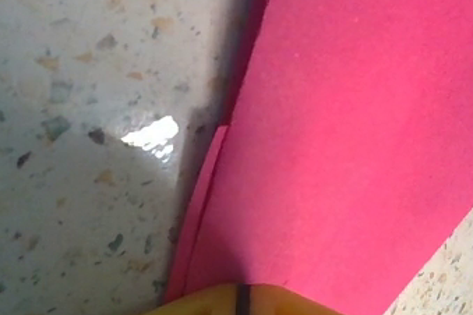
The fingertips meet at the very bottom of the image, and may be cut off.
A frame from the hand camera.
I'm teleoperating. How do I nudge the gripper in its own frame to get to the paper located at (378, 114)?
25 mm to the right, then 27 mm up, then 22 mm forward

